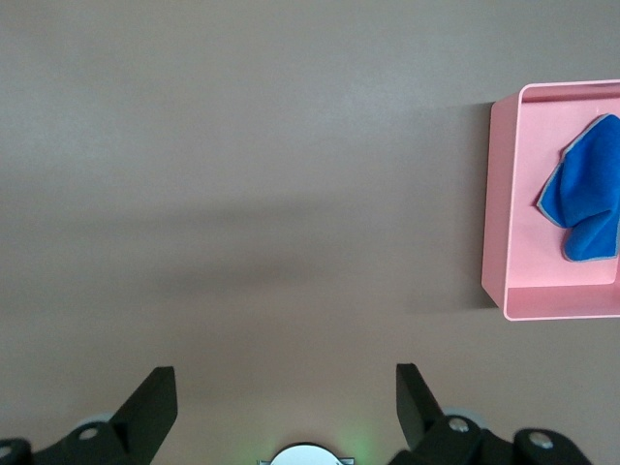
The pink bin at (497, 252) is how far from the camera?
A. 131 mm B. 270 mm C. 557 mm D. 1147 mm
C. 557 mm
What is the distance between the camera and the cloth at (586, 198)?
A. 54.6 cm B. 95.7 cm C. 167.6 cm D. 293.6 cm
A. 54.6 cm
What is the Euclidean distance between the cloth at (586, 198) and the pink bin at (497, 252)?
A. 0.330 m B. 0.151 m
B. 0.151 m
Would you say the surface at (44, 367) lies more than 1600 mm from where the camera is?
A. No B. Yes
A. No
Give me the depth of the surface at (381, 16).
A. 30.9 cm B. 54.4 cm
B. 54.4 cm
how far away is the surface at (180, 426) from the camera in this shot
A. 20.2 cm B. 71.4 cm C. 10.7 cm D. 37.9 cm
B. 71.4 cm
